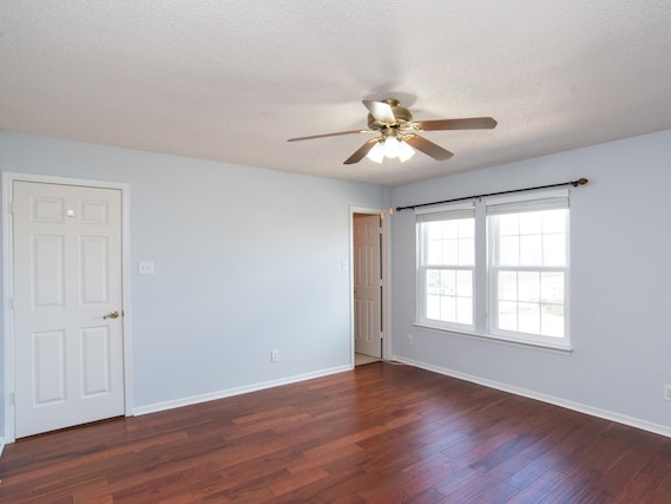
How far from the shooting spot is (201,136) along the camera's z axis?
3242 millimetres

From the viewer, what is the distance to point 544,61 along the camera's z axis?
2.06m

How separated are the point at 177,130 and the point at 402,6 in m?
2.11

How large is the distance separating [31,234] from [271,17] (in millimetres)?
2761

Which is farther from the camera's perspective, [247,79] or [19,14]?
[247,79]

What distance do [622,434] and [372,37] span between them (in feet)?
11.3

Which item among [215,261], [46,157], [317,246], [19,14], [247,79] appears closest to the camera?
[19,14]

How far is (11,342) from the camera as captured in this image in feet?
10.1

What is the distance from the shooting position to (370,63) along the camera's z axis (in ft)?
6.70

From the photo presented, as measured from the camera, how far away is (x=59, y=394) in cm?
328

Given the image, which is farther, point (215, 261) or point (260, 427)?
point (215, 261)

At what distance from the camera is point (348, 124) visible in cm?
296

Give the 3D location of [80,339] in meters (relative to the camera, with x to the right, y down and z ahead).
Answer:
(-2.16, 0.74, 3.37)

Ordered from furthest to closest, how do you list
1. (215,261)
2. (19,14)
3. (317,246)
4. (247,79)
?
(317,246)
(215,261)
(247,79)
(19,14)

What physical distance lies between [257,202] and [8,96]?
7.44ft

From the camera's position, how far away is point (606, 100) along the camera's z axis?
2556 mm

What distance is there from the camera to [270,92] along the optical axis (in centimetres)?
240

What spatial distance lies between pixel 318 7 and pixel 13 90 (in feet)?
6.53

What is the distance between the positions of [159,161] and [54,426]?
2.42m

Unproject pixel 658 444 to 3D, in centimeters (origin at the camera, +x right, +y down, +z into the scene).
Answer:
(240, 143, 297)

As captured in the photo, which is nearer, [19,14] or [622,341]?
[19,14]

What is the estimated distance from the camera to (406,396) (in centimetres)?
406

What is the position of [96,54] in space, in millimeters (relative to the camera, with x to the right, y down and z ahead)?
(-1180, -971, 1963)
